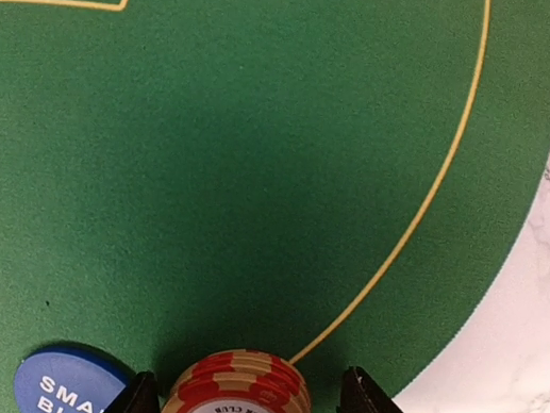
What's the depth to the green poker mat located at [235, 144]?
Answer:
8.6 centimeters
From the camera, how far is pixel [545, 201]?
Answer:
10.0 centimeters
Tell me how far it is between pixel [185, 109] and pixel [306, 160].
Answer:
3.2 centimeters
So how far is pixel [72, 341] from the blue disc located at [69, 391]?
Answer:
1.7 centimeters
